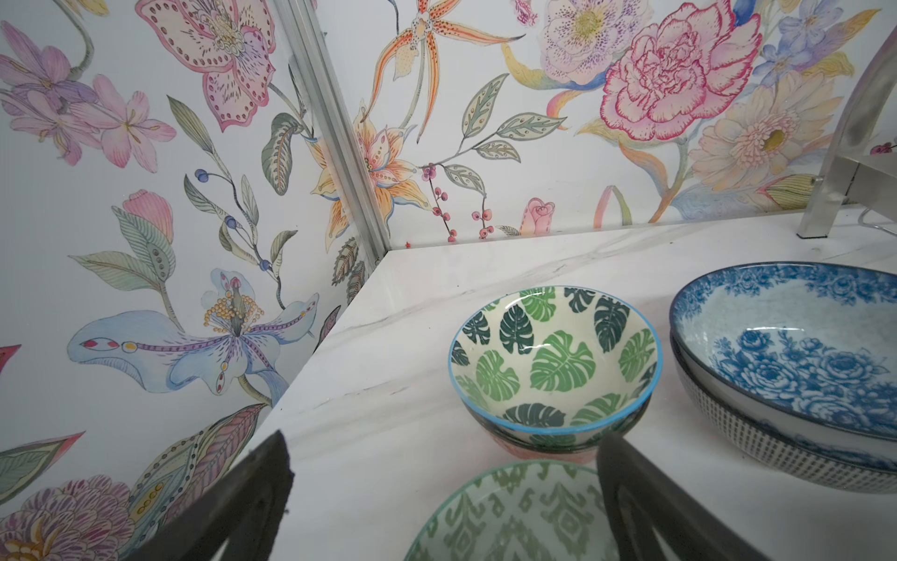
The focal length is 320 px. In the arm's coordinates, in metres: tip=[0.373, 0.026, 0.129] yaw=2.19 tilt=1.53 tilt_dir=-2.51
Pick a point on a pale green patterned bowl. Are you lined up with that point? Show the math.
Pale green patterned bowl: pixel (515, 515)
Spot straight below the gripper: (470, 531)
Gap right in the image ≈ 0.018 m
Gap up in the image ≈ 0.006 m
Image right, in the arm's axes = (cos(yaw), sin(yaw)) = (cos(2.19), sin(2.19)) = (-0.580, 0.814)
Image up, in the arm's axes = (-sin(yaw), cos(yaw)) = (-0.814, -0.580)
Move = gap right * image right + gap up * image up = 0.018 * (-0.580, 0.814) + 0.006 * (-0.814, -0.580) = (-0.015, 0.011) m
New position = tip + move = (0.373, 0.026) + (-0.015, 0.011) = (0.358, 0.037) m
Length of the move = sqrt((-0.015)^2 + 0.011^2) = 0.019 m
Lined up (within 0.02 m)? 0.019 < 0.02, so yes
